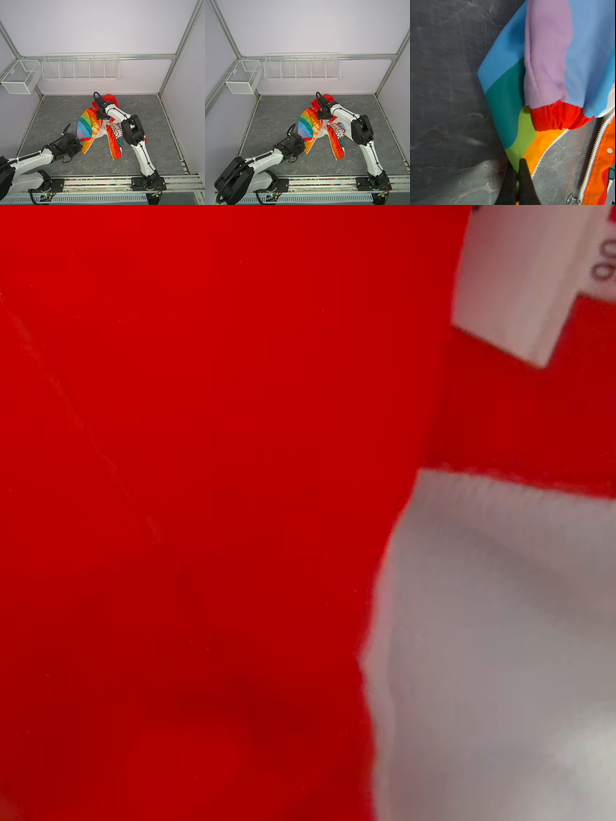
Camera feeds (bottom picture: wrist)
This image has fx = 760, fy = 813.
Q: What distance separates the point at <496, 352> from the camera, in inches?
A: It's about 4.0 in away.
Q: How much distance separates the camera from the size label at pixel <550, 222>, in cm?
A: Looks like 9.7 cm.
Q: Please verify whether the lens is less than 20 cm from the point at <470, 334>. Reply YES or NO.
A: YES
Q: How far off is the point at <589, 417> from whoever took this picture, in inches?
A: Somewhere near 4.1 in.
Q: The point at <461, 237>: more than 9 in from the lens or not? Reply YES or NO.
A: NO
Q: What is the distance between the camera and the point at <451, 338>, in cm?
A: Somewhere near 10.2 cm.
